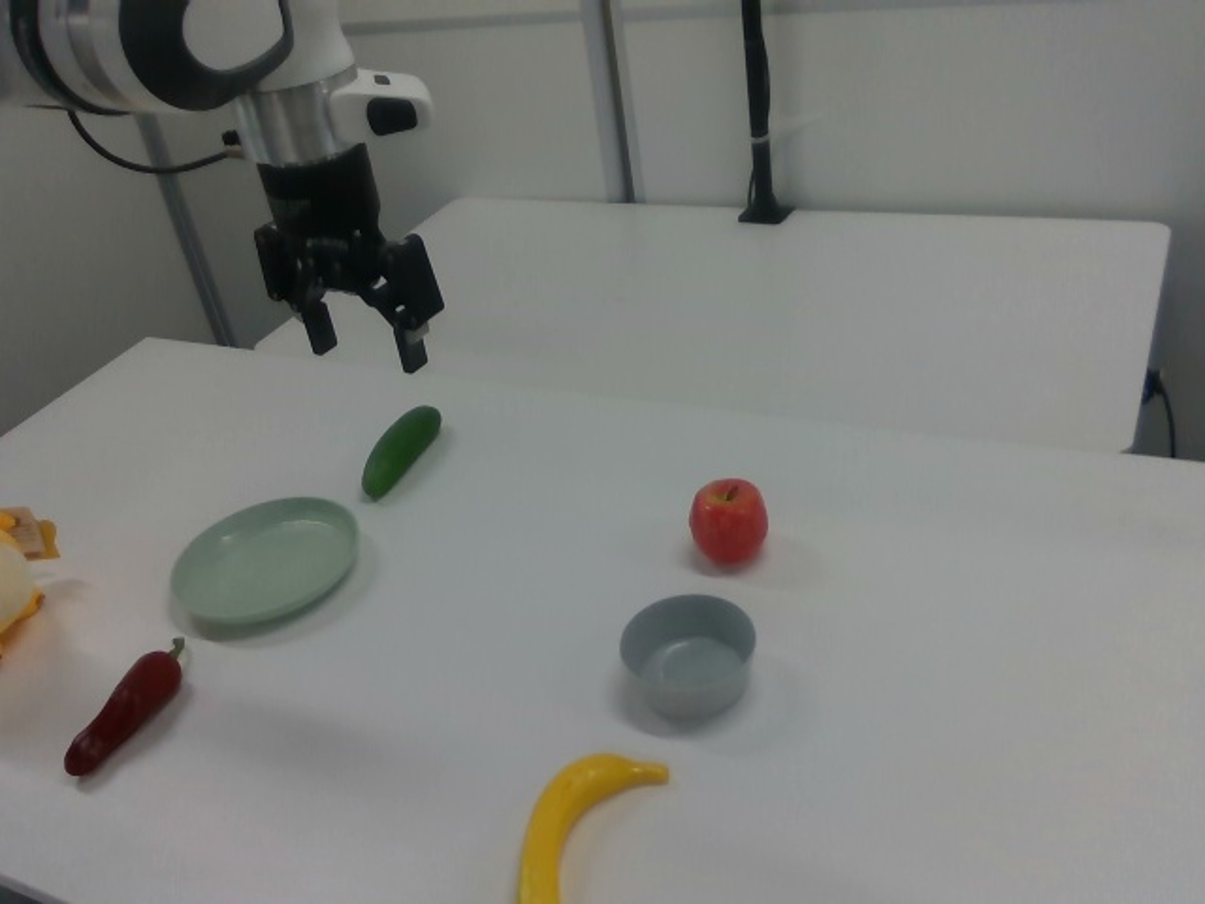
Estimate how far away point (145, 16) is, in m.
0.616
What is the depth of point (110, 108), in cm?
68.4
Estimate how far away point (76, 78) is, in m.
0.657
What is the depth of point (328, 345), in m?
0.895
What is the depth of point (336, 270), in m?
0.809
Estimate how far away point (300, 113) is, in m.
0.729
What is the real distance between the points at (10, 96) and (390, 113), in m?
0.226
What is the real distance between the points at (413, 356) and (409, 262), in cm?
7.7
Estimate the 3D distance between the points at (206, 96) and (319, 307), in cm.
24.1
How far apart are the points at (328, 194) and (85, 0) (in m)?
0.188
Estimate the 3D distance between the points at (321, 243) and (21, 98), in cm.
20.6
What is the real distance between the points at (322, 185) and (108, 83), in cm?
15.1
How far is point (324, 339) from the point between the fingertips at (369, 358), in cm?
4.5
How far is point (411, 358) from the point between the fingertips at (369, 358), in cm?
5.2
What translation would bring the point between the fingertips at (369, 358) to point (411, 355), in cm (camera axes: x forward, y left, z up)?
-3.8, -3.8, 0.0
